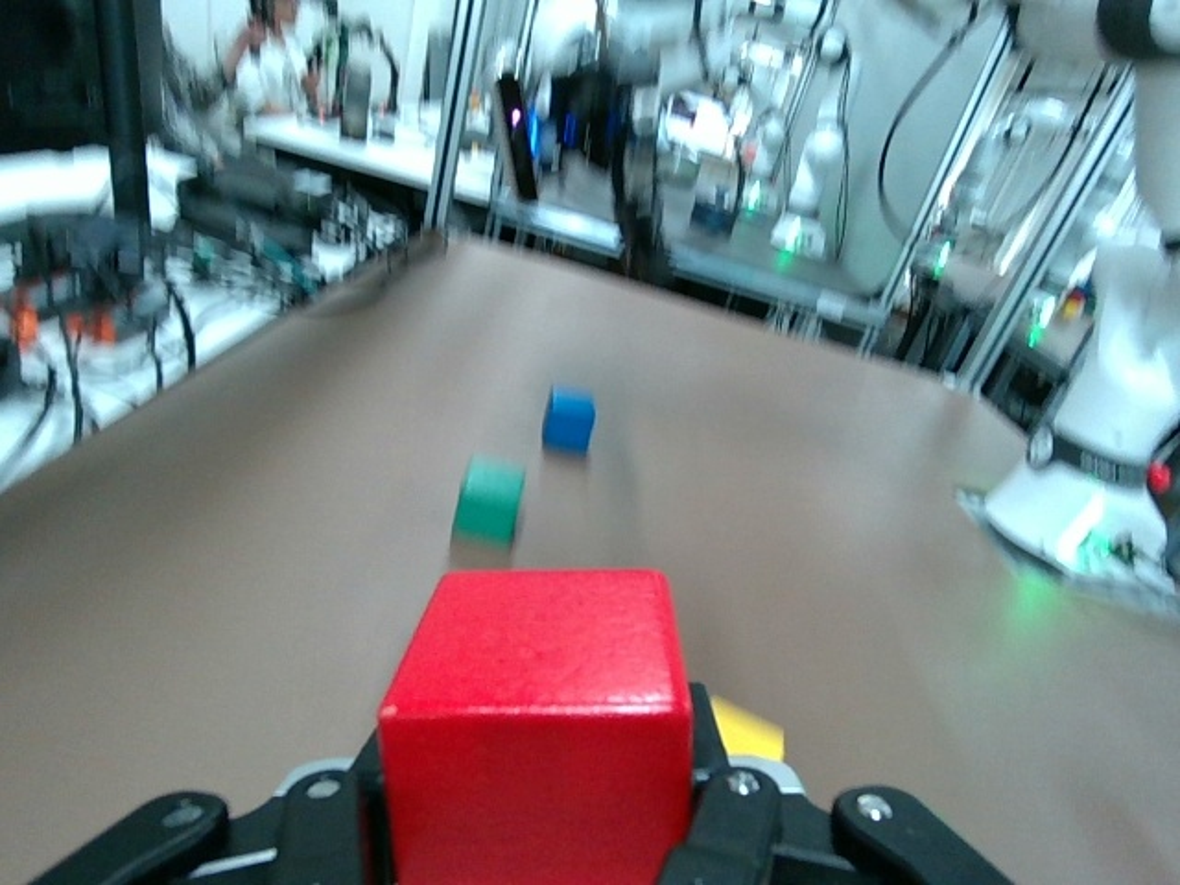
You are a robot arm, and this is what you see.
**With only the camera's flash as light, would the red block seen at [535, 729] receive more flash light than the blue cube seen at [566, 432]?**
yes

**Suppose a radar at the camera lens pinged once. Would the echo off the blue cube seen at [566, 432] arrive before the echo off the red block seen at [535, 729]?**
no

